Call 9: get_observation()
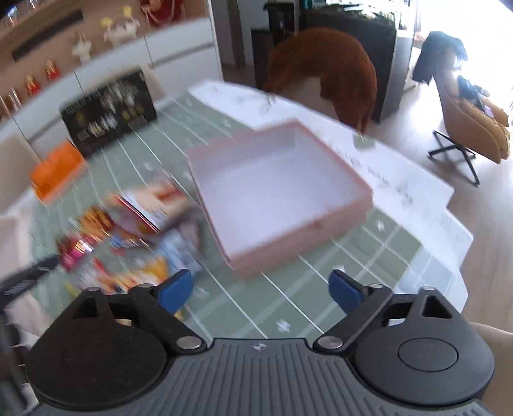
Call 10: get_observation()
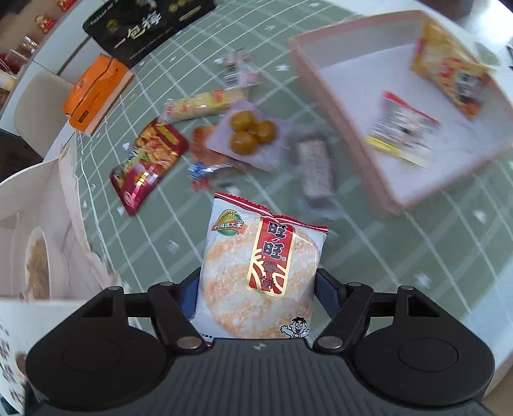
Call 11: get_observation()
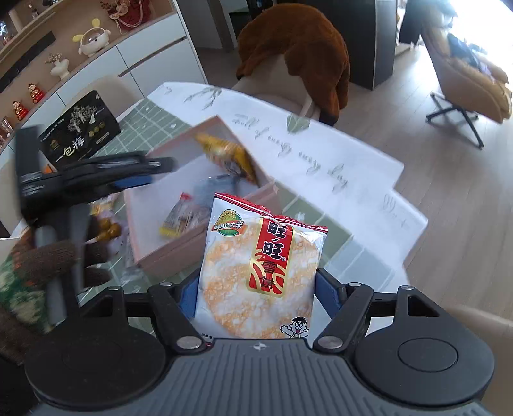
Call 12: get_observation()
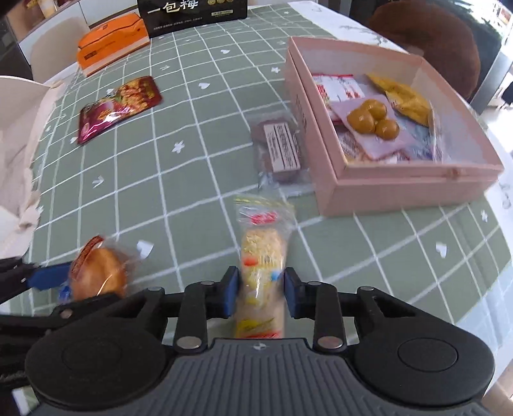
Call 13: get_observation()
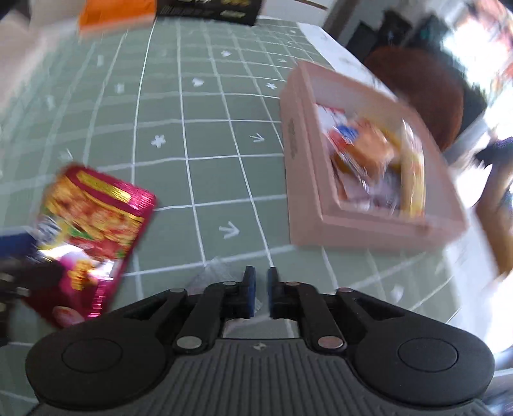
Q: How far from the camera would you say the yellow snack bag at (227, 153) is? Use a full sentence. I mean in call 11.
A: The yellow snack bag at (227, 153) is at a depth of 30.8cm.
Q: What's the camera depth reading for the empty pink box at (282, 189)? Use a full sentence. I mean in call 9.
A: The z-distance from the camera to the empty pink box at (282, 189) is 37.3cm.
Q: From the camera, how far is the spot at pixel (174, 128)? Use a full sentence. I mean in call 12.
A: Along the camera's viewing axis, the spot at pixel (174, 128) is 23.8cm out.
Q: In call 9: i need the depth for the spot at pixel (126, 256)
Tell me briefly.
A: The camera depth at the spot at pixel (126, 256) is 32.0cm.
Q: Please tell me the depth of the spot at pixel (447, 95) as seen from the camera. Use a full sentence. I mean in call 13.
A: The distance from the camera to the spot at pixel (447, 95) is 60.3cm.
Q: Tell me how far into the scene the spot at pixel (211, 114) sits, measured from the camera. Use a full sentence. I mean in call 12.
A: Along the camera's viewing axis, the spot at pixel (211, 114) is 24.6cm out.
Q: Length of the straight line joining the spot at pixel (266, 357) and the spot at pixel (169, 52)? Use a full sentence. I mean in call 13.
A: The distance of the spot at pixel (266, 357) from the spot at pixel (169, 52) is about 38.8cm.
